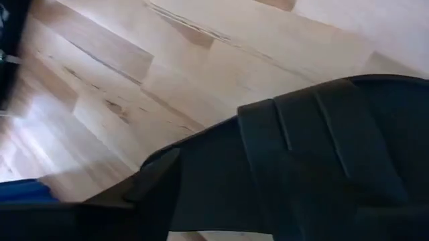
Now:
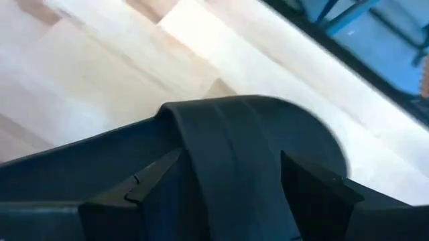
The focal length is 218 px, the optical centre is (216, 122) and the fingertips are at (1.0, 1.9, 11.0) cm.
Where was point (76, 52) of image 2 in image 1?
[228, 64]
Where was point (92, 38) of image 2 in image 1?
[238, 47]
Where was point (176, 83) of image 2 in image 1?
[321, 70]
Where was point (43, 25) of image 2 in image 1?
[204, 50]
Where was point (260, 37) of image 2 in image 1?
out of view
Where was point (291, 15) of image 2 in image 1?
out of view
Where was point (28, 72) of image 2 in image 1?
[202, 89]
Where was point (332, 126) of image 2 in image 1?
out of view
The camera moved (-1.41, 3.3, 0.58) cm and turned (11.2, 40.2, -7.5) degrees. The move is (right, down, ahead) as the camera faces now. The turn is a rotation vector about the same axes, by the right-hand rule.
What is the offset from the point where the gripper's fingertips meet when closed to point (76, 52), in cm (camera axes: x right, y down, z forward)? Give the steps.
In image 1: (228, 64)
Lens distortion: small
With the camera's turn undone = (228, 64) rotated by (-11.2, -40.2, 7.5) degrees = (61, 92)
Parallax in y = 92 - 52 = 40 px
Pixels from centre = 92 - 122 = -30 px
Depth = (focal length * move down - pixels from centre * move ahead) / parallax = (218 * 3.3 - (-30) * 0.58) / 40 = (719.4 - (-17.4)) / 40 = 736.8 / 40 = 18.4 cm
Right of the camera ≈ -12.0 cm
Down from the camera ≈ -6.0 cm
Offset = (right, down, depth) - fingertips = (-12.0, -6.0, 18.4) - (1.0, 1.9, 11.0) = (-13.0, -7.9, 7.4) cm
Between the fingers? no
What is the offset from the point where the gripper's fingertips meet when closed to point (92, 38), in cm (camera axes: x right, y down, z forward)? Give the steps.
In image 1: (238, 47)
Lens distortion: small
With the camera's turn undone = (238, 47) rotated by (-11.2, -40.2, 7.5) degrees = (79, 77)
Parallax in y = 77 - 38 = 39 px
Pixels from centre = 77 - 122 = -45 px
Depth = (focal length * move down - pixels from centre * move ahead) / parallax = (218 * 3.3 - (-45) * 0.58) / 39 = (719.4 - (-26.1)) / 39 = 745.5 / 39 = 19.1 cm
Right of the camera = (x - centre x) * depth / focal length = (92 - 216) * 19.1 / 218 = -10.9 cm
Down from the camera = (y - centre y) * depth / focal length = (38 - 122) * 19.1 / 218 = -7.4 cm
Offset = (right, down, depth) - fingertips = (-10.9, -7.4, 19.1) - (1.0, 1.9, 11.0) = (-11.9, -9.3, 8.1) cm
Between the fingers? no
